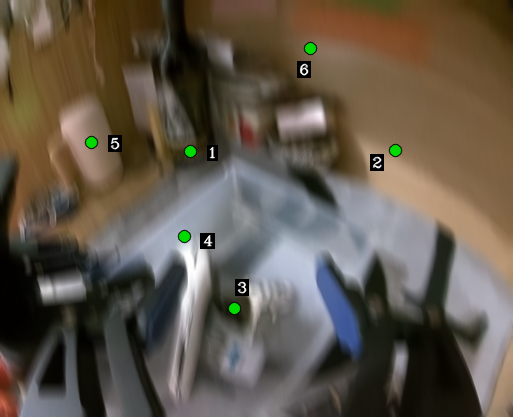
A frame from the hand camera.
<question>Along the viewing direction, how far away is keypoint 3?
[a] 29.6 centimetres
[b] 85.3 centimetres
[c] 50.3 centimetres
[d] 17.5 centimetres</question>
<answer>[d] 17.5 centimetres</answer>
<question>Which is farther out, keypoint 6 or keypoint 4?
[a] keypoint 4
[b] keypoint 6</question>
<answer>[b] keypoint 6</answer>
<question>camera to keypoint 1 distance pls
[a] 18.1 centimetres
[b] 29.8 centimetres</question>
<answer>[b] 29.8 centimetres</answer>
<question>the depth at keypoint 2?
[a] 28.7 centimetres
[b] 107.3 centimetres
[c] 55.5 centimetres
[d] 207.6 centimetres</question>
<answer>[a] 28.7 centimetres</answer>
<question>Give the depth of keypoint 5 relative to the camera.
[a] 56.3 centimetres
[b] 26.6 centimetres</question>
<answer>[b] 26.6 centimetres</answer>
